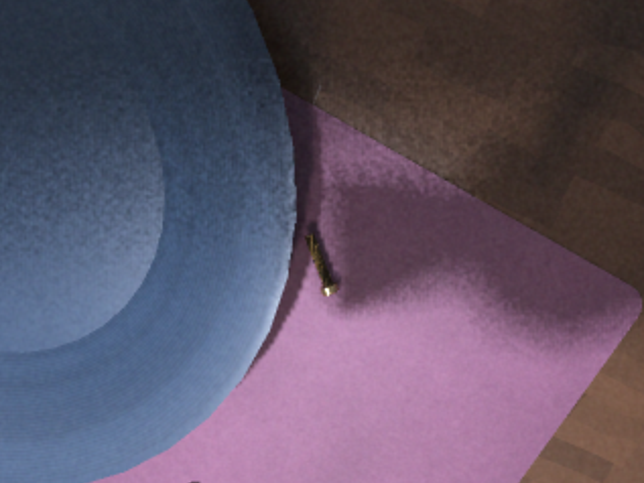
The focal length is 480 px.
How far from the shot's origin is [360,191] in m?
0.16

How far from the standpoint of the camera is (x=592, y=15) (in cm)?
13.7

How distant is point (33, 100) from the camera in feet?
0.56

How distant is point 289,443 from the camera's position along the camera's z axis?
0.18 metres

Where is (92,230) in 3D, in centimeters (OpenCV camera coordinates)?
(-7.6, -0.3, 17.7)

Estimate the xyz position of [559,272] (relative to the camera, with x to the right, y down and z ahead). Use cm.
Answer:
(8.2, 1.1, 15.2)

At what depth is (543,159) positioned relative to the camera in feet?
0.48

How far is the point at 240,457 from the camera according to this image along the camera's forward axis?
189 millimetres

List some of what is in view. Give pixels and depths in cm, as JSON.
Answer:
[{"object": "plate", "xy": [66, 177], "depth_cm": 17.5}, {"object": "bolt", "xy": [322, 266], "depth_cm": 16.3}]

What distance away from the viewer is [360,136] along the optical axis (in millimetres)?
157

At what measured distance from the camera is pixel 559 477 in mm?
166
